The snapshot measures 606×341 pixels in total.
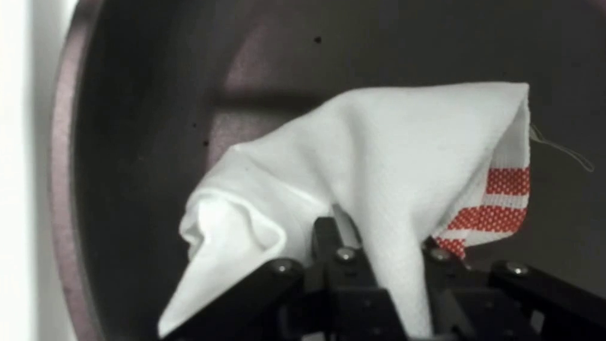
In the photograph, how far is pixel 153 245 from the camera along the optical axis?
0.504 ft

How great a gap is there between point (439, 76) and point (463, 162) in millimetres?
77

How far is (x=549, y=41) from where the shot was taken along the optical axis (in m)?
0.222

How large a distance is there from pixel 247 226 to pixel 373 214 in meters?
0.042

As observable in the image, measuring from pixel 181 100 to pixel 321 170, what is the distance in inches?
2.56

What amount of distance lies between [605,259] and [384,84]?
0.421ft

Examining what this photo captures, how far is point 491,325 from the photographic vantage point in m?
0.094

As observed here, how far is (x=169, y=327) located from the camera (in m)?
0.132

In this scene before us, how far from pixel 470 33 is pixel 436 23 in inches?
0.67

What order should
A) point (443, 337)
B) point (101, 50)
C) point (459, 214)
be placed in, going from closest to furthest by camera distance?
1. point (443, 337)
2. point (101, 50)
3. point (459, 214)

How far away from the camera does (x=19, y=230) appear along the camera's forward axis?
0.157 m

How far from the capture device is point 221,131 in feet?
0.611

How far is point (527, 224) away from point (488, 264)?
0.027 meters

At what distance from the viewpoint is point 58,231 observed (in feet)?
0.388

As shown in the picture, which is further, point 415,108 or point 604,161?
point 604,161

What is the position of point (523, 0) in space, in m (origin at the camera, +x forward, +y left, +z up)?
(0.224, -0.107, 0.083)

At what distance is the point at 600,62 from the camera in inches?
8.81

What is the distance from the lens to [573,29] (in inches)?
8.85

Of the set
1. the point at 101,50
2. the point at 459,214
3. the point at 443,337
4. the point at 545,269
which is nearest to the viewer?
the point at 443,337

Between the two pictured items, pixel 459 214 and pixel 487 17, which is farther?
pixel 487 17

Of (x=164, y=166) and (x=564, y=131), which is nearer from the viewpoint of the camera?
(x=164, y=166)

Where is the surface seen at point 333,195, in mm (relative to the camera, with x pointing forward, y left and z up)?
(151, -10, -9)

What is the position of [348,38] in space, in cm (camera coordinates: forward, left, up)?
(20.5, -2.0, 6.0)
